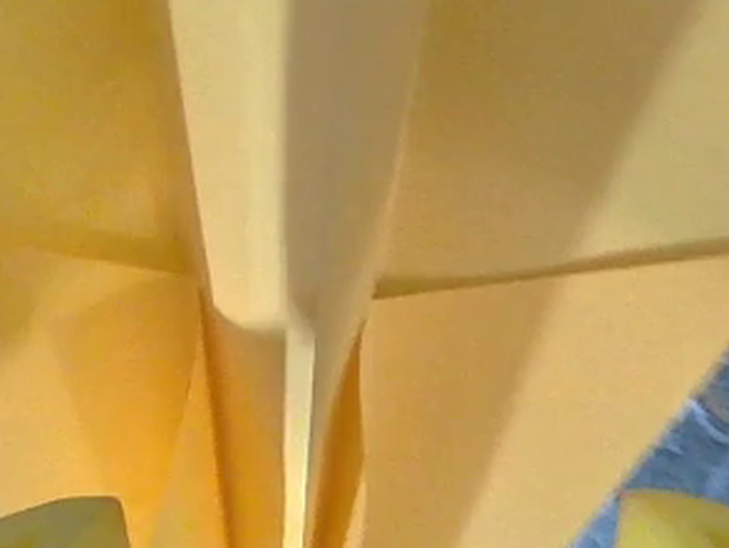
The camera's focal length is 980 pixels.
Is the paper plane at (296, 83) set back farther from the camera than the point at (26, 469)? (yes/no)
No.
